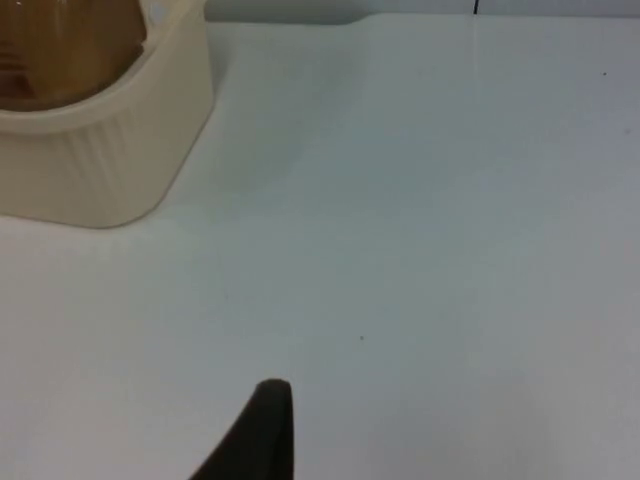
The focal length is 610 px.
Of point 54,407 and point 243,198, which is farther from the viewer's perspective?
point 243,198

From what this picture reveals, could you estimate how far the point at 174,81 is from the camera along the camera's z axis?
0.506 metres

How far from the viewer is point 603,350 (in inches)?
16.68

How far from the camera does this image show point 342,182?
54.4 centimetres

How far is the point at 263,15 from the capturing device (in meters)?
0.746

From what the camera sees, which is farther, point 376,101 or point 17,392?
point 376,101

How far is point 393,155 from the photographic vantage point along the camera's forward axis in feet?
1.857

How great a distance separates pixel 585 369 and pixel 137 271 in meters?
0.338

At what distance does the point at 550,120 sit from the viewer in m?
0.591

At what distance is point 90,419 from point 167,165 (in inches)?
8.85

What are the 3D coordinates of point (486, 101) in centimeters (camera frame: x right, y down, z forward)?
(16.8, -15.6, 61.4)

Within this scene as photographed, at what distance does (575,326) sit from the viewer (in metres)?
0.437

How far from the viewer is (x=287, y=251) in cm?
49.4

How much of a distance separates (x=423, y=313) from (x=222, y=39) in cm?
43.3

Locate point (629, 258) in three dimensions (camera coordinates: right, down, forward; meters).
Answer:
(0.240, 0.001, 0.476)

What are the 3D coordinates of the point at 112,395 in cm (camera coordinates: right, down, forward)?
(-14.0, 9.4, 41.6)

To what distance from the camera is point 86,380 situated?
424 mm

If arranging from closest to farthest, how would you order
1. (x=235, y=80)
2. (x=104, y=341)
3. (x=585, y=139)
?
(x=104, y=341)
(x=585, y=139)
(x=235, y=80)

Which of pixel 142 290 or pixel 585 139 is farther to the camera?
pixel 585 139

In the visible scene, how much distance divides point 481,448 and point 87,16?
1.219 feet

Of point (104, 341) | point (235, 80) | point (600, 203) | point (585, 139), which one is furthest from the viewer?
point (235, 80)

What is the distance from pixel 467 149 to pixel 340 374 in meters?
0.265

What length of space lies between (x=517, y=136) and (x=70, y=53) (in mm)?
391
